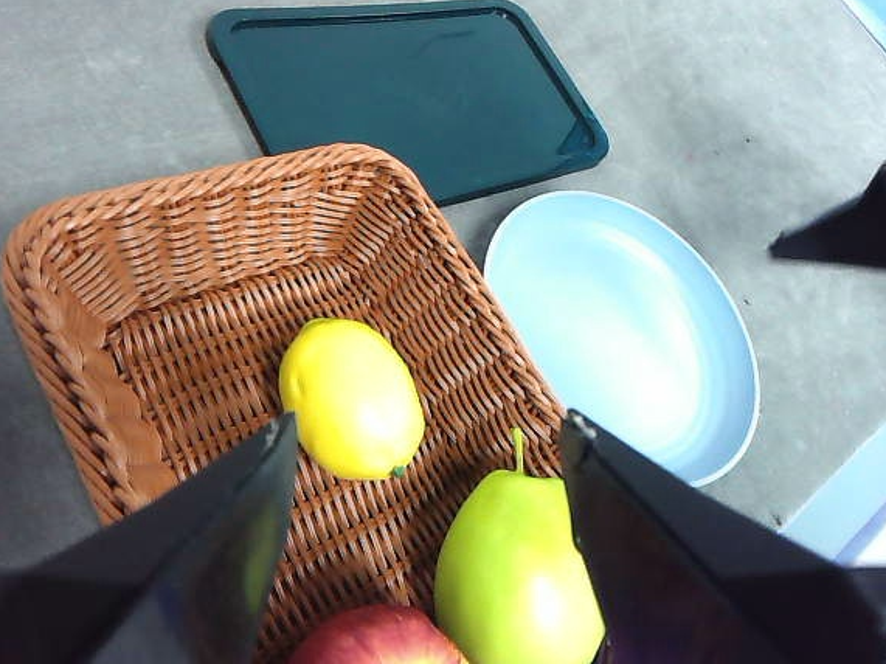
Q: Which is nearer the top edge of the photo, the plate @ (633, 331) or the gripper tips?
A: the plate @ (633, 331)
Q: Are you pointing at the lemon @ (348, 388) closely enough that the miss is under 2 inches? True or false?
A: false
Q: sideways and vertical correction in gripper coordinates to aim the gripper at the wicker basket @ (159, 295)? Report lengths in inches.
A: left 5.1 inches, down 1.8 inches
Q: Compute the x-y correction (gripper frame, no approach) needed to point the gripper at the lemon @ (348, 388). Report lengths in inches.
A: left 1.4 inches, down 2.7 inches
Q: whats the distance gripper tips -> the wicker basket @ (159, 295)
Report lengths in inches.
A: 9.4 inches
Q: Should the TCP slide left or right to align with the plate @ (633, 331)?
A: right
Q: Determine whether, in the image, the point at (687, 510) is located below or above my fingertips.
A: below
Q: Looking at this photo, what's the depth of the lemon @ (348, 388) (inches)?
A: 11.6 inches
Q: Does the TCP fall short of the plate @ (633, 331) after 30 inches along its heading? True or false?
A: false
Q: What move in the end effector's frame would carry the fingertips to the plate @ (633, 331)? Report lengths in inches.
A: right 5.4 inches, down 4.6 inches, forward 12.5 inches
